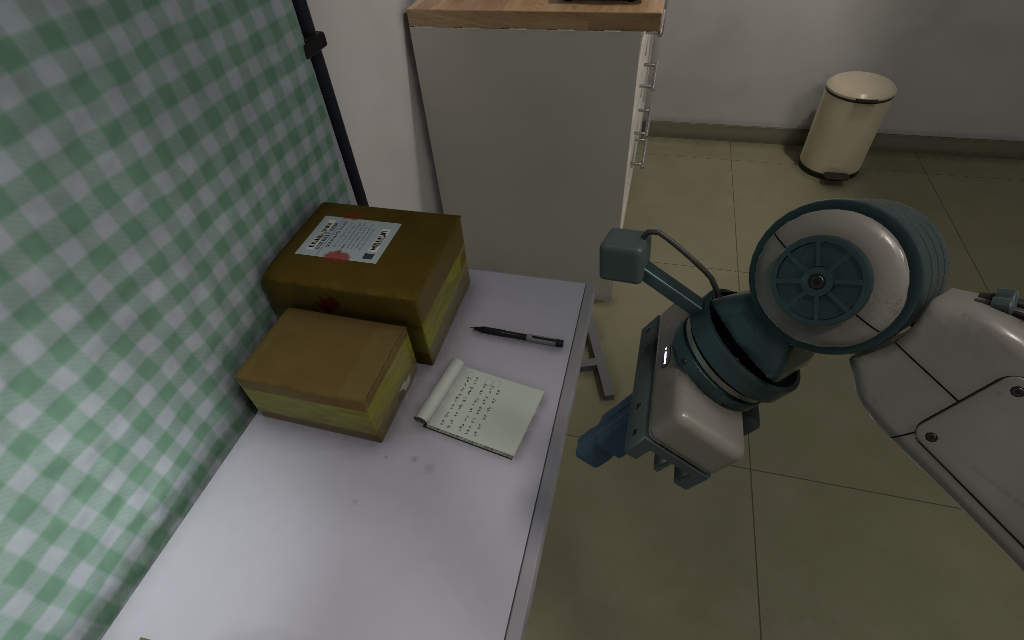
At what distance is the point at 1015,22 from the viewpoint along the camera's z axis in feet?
6.449

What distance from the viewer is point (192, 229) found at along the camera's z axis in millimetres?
571

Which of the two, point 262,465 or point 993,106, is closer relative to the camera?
point 262,465

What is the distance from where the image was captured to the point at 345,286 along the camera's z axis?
2.108ft

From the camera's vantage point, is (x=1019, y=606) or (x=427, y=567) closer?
(x=427, y=567)

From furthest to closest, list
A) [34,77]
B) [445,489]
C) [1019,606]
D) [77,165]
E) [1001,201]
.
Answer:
[1001,201], [1019,606], [445,489], [77,165], [34,77]

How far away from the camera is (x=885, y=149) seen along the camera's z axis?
7.838 feet

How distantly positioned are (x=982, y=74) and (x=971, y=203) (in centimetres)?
53.0

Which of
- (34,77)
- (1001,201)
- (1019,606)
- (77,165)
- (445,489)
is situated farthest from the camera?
(1001,201)

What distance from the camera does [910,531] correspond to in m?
1.235

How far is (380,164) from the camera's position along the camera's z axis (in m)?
1.300

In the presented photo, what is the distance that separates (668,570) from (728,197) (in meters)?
1.597

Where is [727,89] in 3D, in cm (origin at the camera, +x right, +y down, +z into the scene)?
(98.8, -105.7, 238.2)

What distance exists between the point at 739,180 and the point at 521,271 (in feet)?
3.838

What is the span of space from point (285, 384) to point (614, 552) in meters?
0.950

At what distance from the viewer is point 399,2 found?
4.198 feet

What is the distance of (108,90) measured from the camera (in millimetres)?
462

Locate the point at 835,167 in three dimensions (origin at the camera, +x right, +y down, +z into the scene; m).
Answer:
(1.377, -0.649, 2.211)

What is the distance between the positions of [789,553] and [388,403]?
1.086m

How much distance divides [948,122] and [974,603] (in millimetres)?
2062

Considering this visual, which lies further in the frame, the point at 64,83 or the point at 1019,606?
the point at 1019,606

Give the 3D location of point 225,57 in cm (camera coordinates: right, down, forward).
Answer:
(-32.3, -29.6, 58.5)

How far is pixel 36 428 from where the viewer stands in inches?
17.64
